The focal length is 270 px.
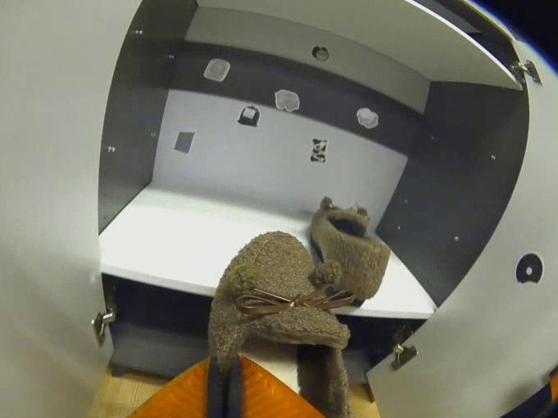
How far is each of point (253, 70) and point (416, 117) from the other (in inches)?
14.40

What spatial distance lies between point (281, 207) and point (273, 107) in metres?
0.234

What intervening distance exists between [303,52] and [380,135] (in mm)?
245

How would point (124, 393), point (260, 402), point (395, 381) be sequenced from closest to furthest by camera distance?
point (260, 402)
point (124, 393)
point (395, 381)

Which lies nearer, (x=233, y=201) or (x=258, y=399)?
(x=258, y=399)

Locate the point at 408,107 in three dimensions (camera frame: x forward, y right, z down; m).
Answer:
(0.497, 0.300, -0.261)

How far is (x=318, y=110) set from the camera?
48.6 centimetres

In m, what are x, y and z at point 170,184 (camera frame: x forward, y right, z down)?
(0.503, -0.220, -0.062)

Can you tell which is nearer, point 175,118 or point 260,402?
point 260,402

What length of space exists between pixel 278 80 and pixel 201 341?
23.33 inches

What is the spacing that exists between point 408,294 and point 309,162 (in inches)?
14.15

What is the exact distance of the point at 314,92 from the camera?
18.52 inches

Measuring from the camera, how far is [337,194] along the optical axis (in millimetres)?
561

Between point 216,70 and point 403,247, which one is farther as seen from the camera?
point 403,247

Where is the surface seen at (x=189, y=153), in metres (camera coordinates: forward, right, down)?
(0.486, -0.170, -0.129)

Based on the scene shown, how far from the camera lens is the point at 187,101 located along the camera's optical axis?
44.2 cm

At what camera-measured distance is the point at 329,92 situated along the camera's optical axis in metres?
0.473

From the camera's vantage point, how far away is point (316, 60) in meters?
0.445

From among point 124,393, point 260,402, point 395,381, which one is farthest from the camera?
point 395,381

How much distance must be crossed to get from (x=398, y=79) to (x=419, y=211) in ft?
1.094

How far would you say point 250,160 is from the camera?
1.675 feet

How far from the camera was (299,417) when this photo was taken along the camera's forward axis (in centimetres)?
6.7

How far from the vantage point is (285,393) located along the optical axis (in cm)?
8.5
